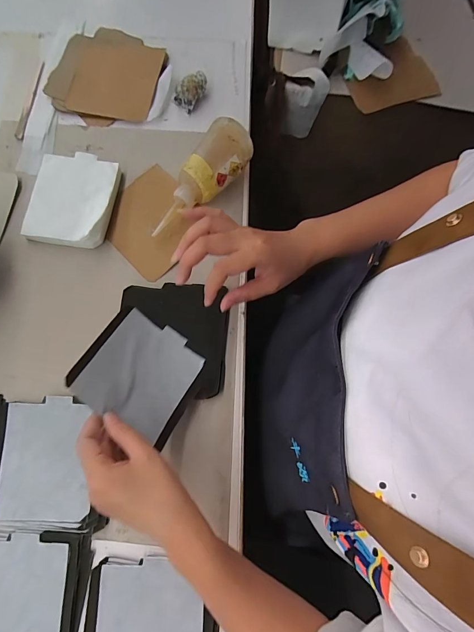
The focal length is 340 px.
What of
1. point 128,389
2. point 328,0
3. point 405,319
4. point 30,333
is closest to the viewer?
point 405,319

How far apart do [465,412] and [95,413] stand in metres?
0.284

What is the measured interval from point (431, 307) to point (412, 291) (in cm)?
2.1

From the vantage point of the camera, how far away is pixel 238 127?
439mm

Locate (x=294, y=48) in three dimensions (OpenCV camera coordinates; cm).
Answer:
(8.2, -43.1, 59.6)

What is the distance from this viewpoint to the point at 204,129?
0.509m

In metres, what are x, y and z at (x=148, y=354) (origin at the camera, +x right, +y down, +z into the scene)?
(-0.105, 0.046, 0.369)

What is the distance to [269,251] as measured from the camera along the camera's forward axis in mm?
343

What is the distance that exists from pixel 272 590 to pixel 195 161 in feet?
1.519

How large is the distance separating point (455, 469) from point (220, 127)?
0.414 meters

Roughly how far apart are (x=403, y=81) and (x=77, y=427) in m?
0.697

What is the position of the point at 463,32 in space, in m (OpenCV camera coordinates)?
(0.372, -0.479, 0.671)

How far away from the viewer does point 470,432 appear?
20.3 cm

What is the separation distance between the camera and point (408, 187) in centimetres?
44.0

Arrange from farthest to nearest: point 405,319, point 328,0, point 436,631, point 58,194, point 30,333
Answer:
1. point 328,0
2. point 58,194
3. point 30,333
4. point 405,319
5. point 436,631

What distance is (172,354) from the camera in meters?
0.386

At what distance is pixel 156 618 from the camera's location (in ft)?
1.040

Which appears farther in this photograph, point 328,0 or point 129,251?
point 328,0

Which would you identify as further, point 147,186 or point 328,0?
point 328,0

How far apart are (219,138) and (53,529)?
492 millimetres

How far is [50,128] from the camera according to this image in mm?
463

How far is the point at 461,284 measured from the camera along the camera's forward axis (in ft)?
0.812

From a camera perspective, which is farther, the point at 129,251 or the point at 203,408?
the point at 129,251
